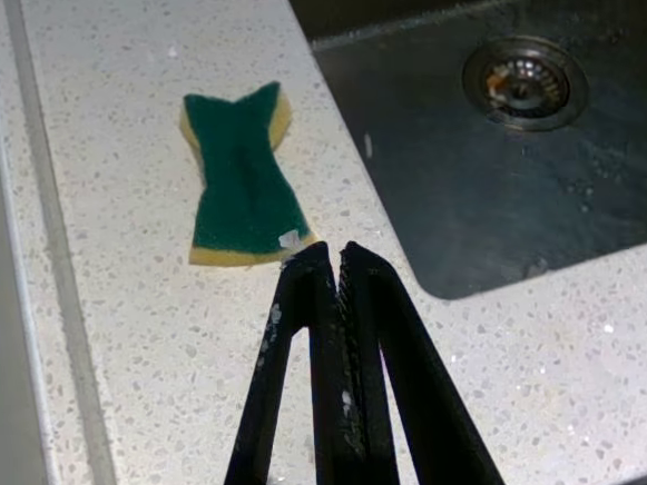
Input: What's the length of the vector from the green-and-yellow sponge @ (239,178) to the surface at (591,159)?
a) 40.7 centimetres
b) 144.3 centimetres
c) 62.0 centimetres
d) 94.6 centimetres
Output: a
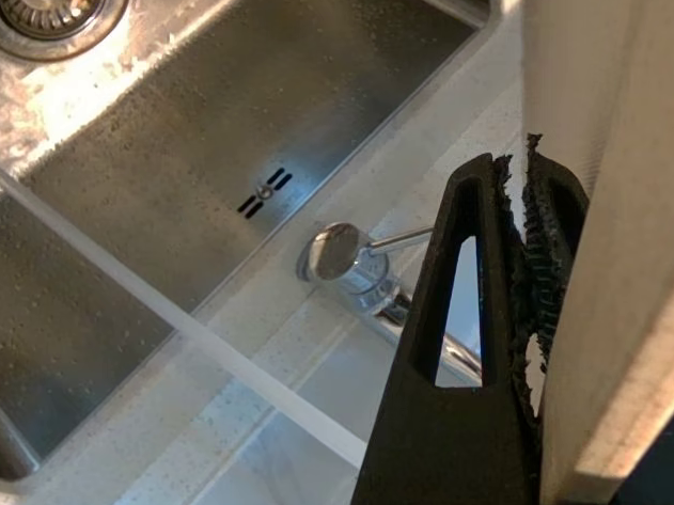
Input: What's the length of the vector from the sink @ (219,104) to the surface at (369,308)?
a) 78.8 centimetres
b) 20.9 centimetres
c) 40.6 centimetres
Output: b
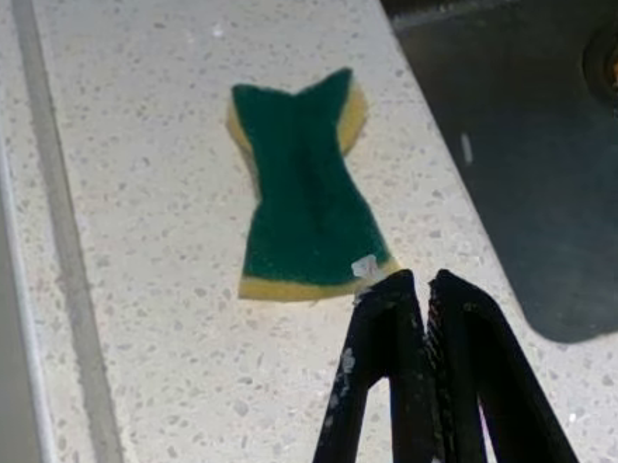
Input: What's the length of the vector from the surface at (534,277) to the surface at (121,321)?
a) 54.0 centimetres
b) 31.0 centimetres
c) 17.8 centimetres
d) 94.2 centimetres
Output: b
